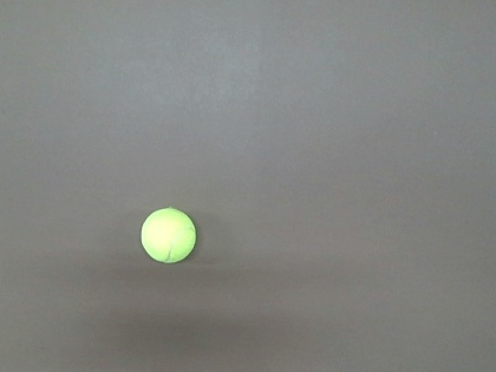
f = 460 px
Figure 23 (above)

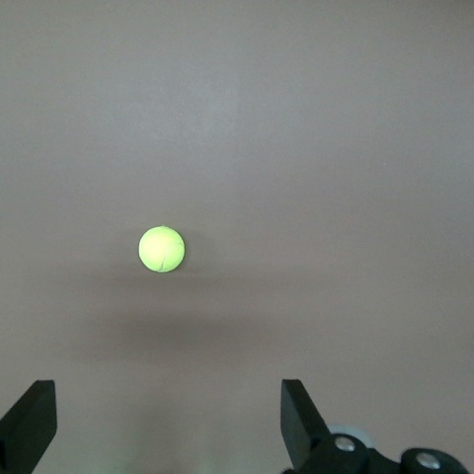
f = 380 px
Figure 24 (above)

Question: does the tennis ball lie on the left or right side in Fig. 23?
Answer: left

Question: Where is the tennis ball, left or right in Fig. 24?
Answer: left

